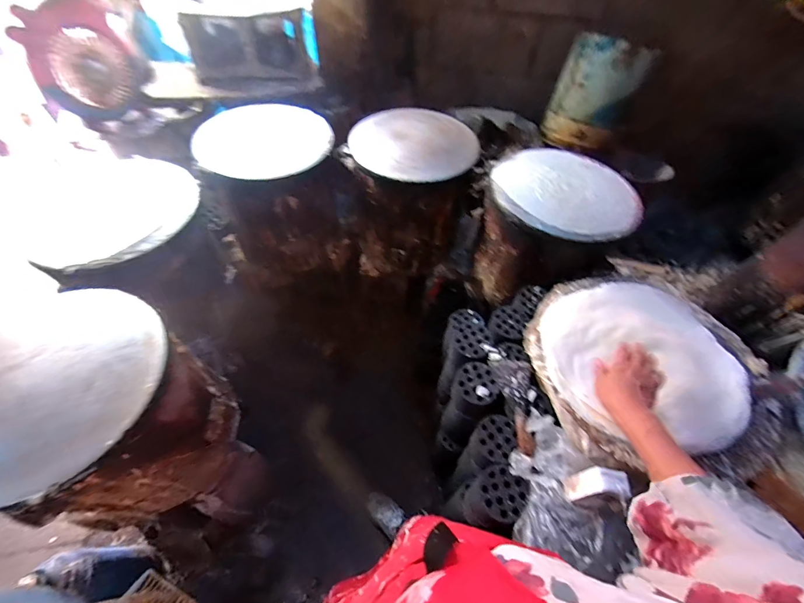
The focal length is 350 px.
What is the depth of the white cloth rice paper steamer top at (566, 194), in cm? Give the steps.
Opposite edges: (491, 169), (642, 219)
Real span ≈ 40.5 cm
Span in pixels = √((642 − 491)² + (219 − 169)²) = 159 px
Distance from the camera = focal length × real span / span in pixels = 350 × 40.5 / 159 = 89.2 cm
